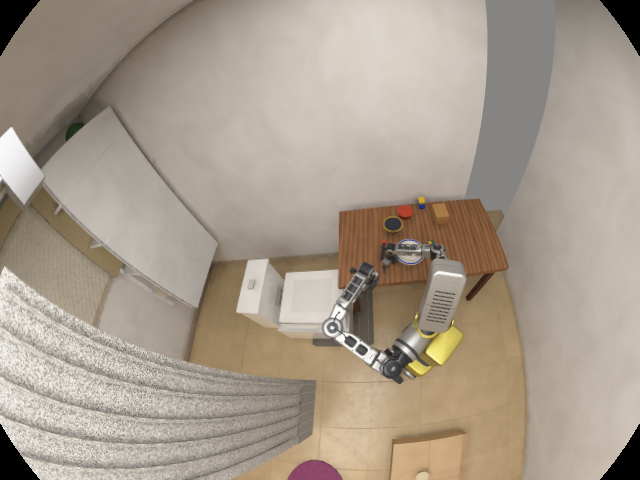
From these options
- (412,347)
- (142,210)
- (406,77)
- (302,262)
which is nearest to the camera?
(412,347)

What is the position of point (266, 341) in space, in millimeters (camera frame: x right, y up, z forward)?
(-568, -1078, 2146)

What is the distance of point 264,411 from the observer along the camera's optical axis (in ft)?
2.76

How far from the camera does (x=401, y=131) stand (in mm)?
1271

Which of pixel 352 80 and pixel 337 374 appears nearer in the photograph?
pixel 352 80

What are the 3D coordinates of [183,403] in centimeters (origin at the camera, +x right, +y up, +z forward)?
(-40.3, -48.3, 44.2)

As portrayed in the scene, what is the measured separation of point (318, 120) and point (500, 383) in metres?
2.68

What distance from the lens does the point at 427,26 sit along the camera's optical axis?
68.4cm

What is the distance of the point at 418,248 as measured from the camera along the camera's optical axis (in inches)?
46.80

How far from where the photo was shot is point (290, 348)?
204.9cm

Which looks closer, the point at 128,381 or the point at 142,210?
the point at 128,381

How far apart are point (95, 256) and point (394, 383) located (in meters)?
2.84

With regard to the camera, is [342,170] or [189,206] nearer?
[342,170]

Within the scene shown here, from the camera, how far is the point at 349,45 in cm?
85.7

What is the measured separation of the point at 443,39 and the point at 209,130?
63.27 inches

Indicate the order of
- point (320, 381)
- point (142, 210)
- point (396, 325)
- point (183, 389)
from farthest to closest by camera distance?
point (396, 325)
point (320, 381)
point (142, 210)
point (183, 389)

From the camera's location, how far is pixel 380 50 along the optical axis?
33.85 inches

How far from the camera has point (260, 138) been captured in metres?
1.39

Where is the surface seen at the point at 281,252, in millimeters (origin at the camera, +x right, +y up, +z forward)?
(-450, -146, 2568)

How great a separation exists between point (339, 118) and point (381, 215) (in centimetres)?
85.3

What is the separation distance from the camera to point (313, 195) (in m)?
1.81

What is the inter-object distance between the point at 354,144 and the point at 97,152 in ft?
6.22

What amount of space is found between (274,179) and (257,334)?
5.357 feet
